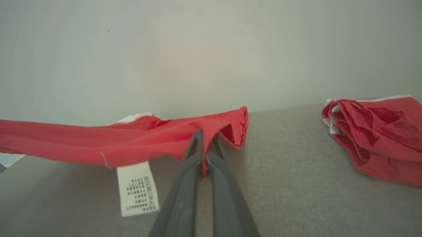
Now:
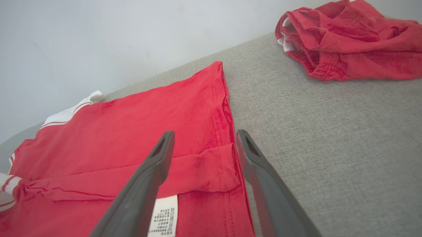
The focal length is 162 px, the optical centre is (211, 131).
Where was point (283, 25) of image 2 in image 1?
[332, 110]
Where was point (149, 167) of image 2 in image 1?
on the gripper
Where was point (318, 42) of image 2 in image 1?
[371, 144]
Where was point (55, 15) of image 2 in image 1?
[130, 54]
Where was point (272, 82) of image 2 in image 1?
[316, 163]
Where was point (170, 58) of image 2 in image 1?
[213, 104]
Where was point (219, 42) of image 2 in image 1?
[260, 100]
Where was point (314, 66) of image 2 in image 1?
[361, 160]
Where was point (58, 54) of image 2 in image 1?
[122, 83]
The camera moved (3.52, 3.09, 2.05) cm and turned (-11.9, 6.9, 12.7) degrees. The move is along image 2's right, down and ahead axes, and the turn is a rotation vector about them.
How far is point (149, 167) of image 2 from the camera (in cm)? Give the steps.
Same point in image 1: it moves with the camera, so can't triangulate
Estimated depth ~ 8.0 cm
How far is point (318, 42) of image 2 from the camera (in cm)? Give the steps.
Same point in image 1: (371, 144)
Lens distortion: too large to triangulate
Estimated depth ~ 16.1 cm
